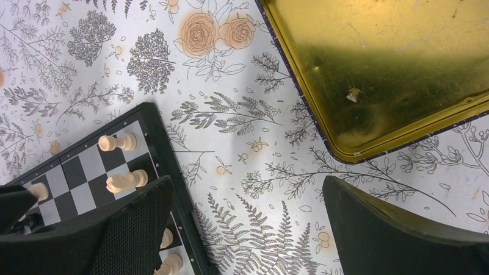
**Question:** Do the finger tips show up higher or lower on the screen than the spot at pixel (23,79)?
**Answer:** The finger tips are lower in the photo.

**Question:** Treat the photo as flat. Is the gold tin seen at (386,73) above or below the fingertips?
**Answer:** In the photo, the gold tin seen at (386,73) is above the fingertips.

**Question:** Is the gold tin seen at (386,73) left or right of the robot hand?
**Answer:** Relative to the gripper, the gold tin seen at (386,73) is on the right.

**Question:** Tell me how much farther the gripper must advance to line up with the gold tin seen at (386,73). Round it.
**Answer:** Depth-wise, along the approach, the gold tin seen at (386,73) lies in front of the fingers by 8 cm.

